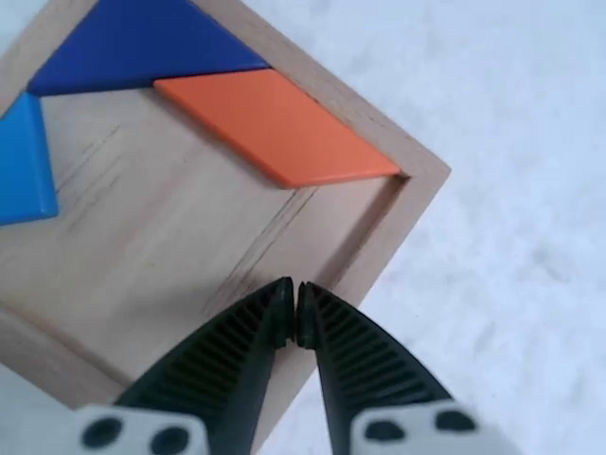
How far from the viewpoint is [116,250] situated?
0.399ft

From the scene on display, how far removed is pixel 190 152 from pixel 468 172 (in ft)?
0.287

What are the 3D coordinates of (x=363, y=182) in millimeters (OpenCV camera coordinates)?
(16, -14, 133)

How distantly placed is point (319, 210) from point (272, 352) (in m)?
0.043

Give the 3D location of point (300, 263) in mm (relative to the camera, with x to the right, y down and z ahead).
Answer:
(-3, 11, 129)

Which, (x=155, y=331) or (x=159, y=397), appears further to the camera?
(x=155, y=331)

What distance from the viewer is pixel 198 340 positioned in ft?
0.317

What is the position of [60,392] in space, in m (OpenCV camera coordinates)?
(-0.067, 0.044, 0.115)

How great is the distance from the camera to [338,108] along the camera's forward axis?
0.413 ft

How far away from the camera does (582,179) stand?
0.475 ft

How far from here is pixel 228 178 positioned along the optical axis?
12.7 cm

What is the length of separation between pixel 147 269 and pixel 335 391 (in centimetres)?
6.8

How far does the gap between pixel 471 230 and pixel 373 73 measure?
5.9 cm

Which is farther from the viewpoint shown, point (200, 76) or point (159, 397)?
point (200, 76)

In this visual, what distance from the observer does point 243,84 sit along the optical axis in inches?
4.80

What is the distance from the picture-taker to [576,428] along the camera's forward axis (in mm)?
141

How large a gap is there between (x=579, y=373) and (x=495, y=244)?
52 mm

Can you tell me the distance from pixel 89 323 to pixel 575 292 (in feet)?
0.497

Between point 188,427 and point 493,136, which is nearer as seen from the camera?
point 188,427

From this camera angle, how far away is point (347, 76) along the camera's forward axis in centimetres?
13.5

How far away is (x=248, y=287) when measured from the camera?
0.414ft
